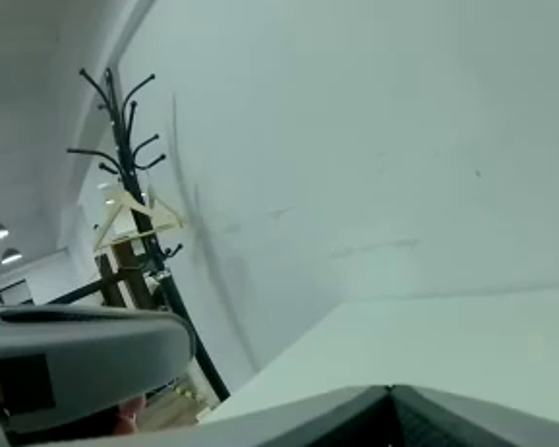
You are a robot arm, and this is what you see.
Prompt: The spot at pixel (387, 254) and the spot at pixel (229, 39): which one is nearer to the camera?
Response: the spot at pixel (387, 254)

Prompt: So how far away from us is the spot at pixel (426, 101) in this picture (millimeters)? No need to be exact.
Response: 522 millimeters

Prompt: Does the spot at pixel (264, 415) sit beyond the 40 millimeters mark from the camera?
Response: yep

Prompt: Distance to the spot at pixel (339, 368) exceeds distance to the spot at pixel (538, 399) by how much (millimeters)? No need to be exact.
Response: 283 millimeters

Prompt: Please report the distance between the lens and the spot at pixel (327, 310). I need it in millimeters. No need to be exact.
Response: 887 millimeters

Prompt: Please give distance of the spot at pixel (387, 254) from the spot at pixel (426, 101). I need it in millimeters. No need to be exact.
Response: 371 millimeters

Prompt: What distance separates the spot at pixel (538, 399) from the spot at pixel (339, 368) (millimeters)? No need to be exact.
Response: 348 millimeters

